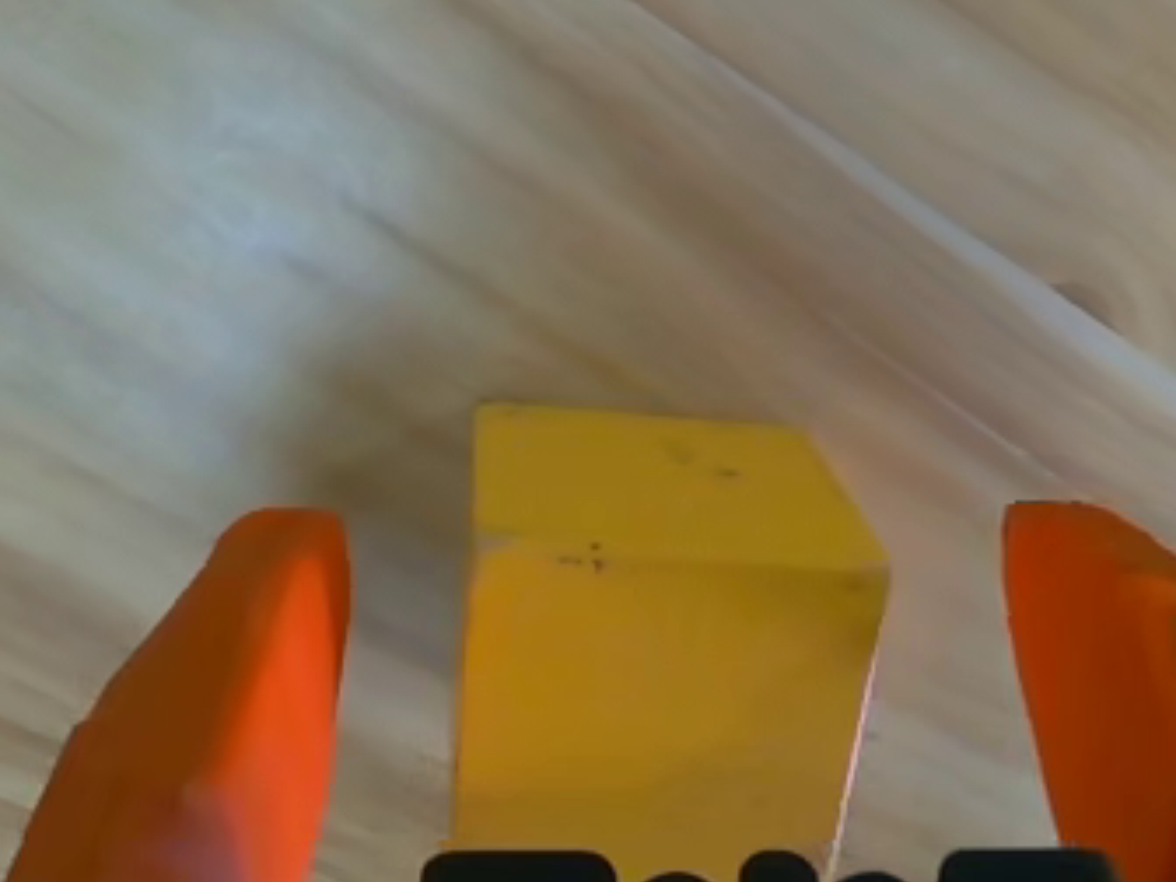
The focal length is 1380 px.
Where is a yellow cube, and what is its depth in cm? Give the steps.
Pixel: (659, 624)
Edges: (463, 638), (872, 665)
Apparent size = √((872 - 463)² + (665 - 638)²) = 410 px
True size ≈ 3.8 cm
Depth = focal length × true size / apparent size = 1380 × 3.8 / 410 = 12.8 cm
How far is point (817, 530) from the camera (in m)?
0.132
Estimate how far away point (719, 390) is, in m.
0.163
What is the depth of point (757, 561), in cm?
12.4
